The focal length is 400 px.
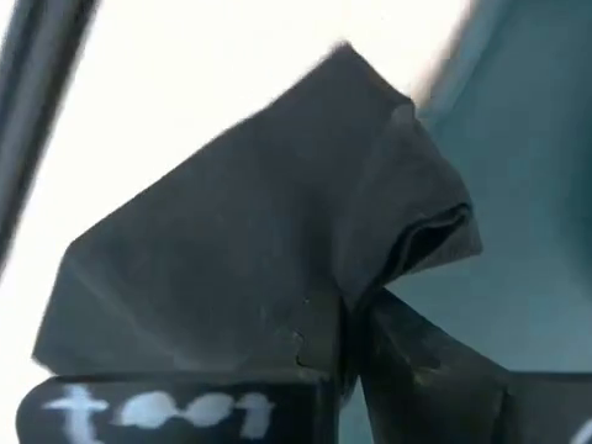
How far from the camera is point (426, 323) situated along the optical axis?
0.08 m

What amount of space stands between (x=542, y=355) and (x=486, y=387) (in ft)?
0.67

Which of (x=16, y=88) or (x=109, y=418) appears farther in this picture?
(x=16, y=88)

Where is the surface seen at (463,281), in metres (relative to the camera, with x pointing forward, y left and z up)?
(0.197, -0.085, -0.030)

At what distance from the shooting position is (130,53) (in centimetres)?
19.1

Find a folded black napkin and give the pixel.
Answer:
[275,247]

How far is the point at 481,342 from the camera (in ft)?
0.67

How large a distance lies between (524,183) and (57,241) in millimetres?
235

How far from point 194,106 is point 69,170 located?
0.234 feet

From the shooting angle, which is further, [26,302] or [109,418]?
[26,302]

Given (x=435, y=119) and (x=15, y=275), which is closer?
(x=435, y=119)

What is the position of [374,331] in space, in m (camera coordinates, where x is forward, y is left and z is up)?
(0.078, -0.015, -0.021)

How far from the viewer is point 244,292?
0.17 metres

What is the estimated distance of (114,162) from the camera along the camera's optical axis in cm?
20.3

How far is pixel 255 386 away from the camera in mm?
36

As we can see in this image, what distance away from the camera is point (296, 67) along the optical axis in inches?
7.16

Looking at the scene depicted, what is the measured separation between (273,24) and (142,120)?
0.08 meters

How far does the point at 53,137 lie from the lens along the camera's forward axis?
199 millimetres
